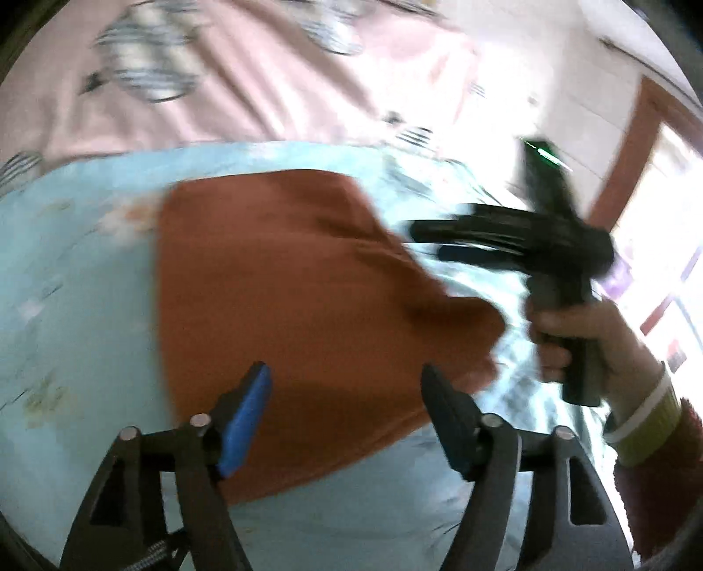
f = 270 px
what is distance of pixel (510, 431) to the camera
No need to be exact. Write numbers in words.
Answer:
seven centimetres
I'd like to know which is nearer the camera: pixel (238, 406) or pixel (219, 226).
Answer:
pixel (238, 406)
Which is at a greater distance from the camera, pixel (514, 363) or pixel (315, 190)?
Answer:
pixel (315, 190)
